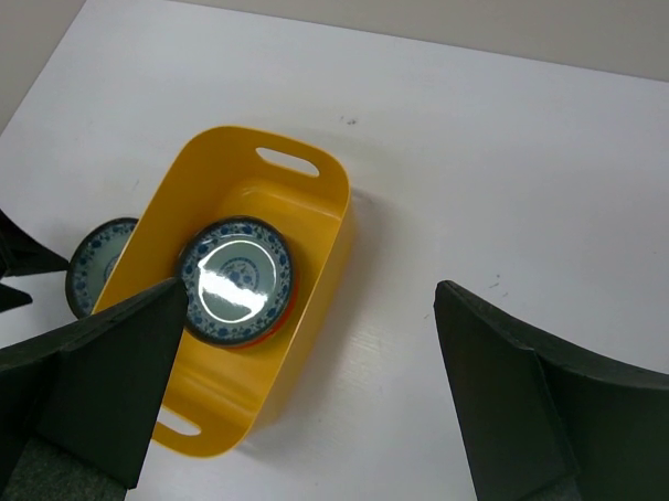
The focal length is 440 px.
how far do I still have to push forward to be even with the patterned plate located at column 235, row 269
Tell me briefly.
Estimated 0.207 metres.
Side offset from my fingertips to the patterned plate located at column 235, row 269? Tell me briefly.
Something like 0.099 metres to the left.
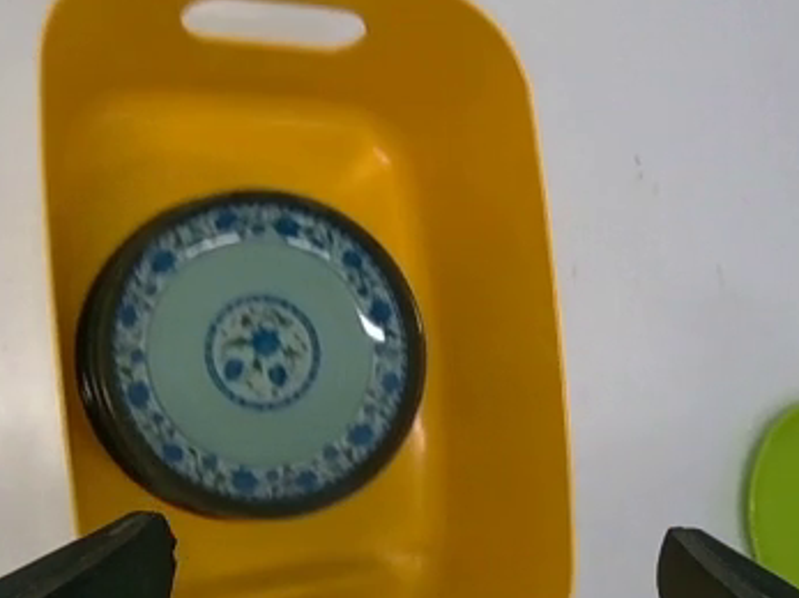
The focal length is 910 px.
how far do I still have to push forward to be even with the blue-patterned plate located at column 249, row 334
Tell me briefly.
Estimated 0.220 metres.
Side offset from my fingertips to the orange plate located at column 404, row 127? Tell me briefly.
Something like 0.020 metres to the left.
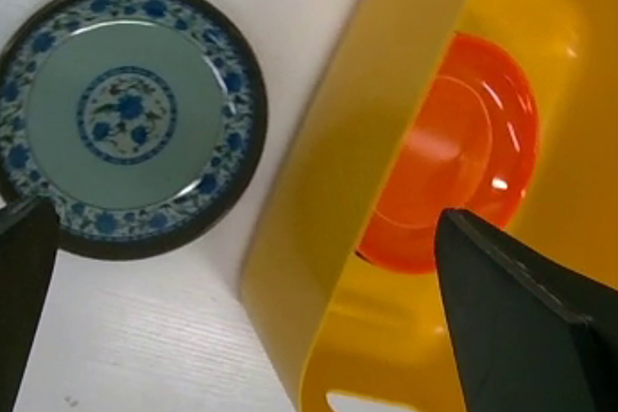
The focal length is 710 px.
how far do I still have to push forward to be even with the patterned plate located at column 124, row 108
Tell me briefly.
Estimated 0.169 metres.
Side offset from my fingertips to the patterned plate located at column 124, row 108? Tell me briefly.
Something like 0.074 metres to the left.
